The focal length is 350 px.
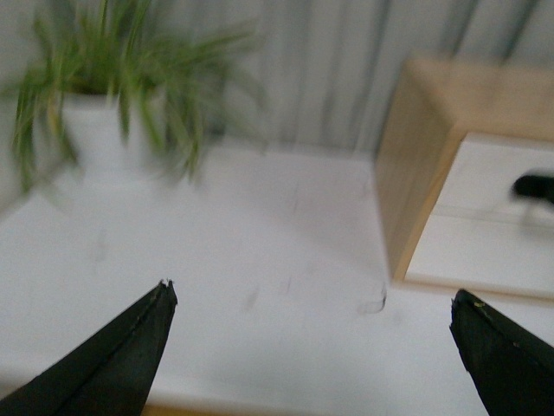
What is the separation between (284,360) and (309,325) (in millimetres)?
50

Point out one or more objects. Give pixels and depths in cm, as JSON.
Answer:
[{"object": "drawer", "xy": [498, 177], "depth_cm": 32.1}]

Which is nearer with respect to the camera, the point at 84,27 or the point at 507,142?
the point at 507,142

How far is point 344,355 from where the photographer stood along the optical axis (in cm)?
34.7

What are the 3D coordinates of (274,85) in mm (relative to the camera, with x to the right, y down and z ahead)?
(-4, -230, 622)

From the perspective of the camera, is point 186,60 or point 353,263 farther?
point 186,60

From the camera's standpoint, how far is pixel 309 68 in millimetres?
592

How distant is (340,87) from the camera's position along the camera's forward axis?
60.6 cm

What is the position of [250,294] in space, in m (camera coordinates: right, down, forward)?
(-0.030, 0.094, 0.401)

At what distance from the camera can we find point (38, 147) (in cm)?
52.7

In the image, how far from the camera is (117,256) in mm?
434

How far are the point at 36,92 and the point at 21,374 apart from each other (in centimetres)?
36.5

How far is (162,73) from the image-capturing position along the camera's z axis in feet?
1.483

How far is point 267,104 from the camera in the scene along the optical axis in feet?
2.126

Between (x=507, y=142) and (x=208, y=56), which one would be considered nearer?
(x=507, y=142)

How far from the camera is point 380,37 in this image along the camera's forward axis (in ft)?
1.777

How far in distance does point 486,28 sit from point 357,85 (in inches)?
7.82

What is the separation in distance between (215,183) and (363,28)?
339mm
